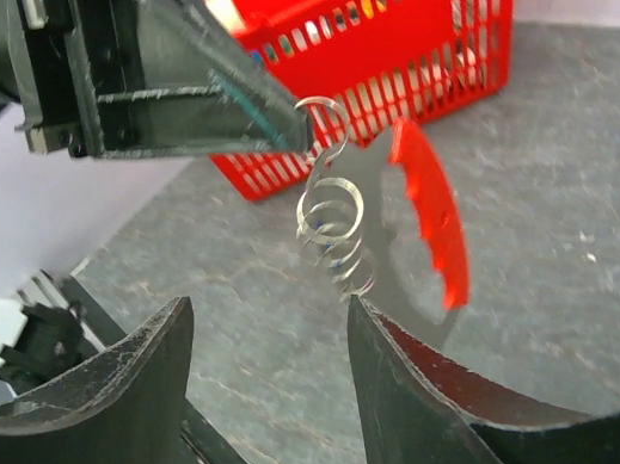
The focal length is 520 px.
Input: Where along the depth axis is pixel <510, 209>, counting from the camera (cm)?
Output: 56.5 centimetres
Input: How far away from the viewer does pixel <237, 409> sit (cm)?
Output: 52.0 centimetres
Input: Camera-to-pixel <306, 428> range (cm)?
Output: 48.1 centimetres
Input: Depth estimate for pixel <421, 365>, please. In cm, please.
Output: 9.5 centimetres
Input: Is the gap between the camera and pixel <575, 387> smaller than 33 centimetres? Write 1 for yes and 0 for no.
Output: 0
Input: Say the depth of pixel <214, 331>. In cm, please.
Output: 59.8 centimetres
